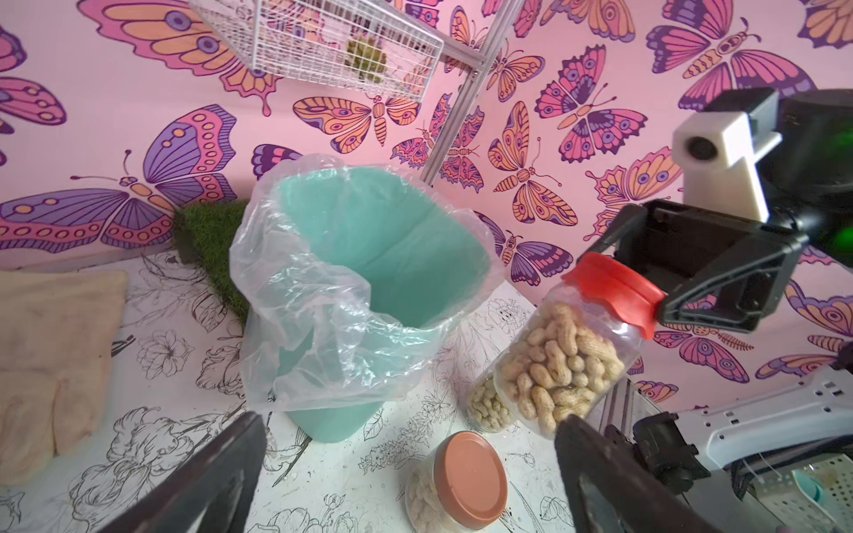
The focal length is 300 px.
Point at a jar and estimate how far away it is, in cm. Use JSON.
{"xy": [457, 482], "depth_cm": 31.2}
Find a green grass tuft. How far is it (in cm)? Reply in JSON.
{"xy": [205, 223], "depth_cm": 48.7}
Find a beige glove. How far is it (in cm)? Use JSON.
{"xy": [60, 312], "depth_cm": 36.0}
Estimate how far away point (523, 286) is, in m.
0.88
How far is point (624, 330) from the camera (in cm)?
21.1
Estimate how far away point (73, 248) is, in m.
0.42
